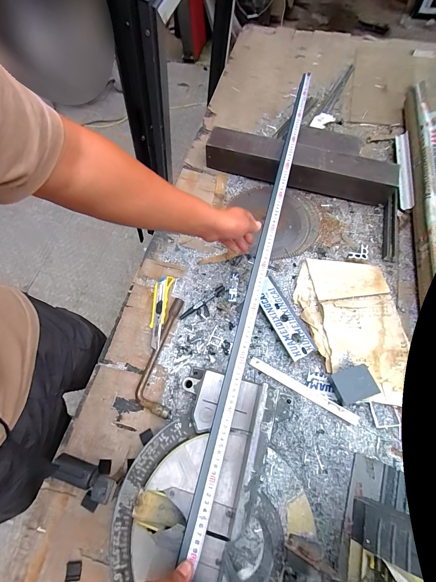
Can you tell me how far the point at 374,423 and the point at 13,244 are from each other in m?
1.904

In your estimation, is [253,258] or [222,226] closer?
[222,226]

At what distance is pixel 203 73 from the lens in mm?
1995

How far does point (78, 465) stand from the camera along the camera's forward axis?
1.580 feet

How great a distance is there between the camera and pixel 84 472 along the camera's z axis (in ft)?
1.557

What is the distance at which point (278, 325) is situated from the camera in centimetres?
61.8

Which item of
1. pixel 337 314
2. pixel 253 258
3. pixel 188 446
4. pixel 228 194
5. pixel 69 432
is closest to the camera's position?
pixel 188 446

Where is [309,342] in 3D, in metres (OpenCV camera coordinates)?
(0.199, 0.113, 0.588)

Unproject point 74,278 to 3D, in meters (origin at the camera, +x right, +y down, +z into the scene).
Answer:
(-0.784, -0.069, 1.466)

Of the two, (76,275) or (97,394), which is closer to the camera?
(97,394)

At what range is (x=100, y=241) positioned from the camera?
1.561 metres

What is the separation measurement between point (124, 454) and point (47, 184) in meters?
0.496

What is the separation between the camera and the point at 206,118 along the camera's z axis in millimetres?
894

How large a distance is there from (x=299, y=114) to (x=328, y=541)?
993mm

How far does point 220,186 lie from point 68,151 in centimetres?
54.4

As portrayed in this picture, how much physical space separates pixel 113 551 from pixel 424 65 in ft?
5.585

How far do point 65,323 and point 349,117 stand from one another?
1.066 m

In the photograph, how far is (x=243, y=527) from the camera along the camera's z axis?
0.375m

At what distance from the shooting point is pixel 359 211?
2.581 feet

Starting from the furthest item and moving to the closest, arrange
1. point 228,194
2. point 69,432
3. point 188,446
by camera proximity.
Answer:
point 228,194, point 69,432, point 188,446

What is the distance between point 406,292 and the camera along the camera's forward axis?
668 mm

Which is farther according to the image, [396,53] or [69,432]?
[396,53]

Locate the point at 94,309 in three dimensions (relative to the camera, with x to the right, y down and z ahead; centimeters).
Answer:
(-64.8, 9.7, 140.9)
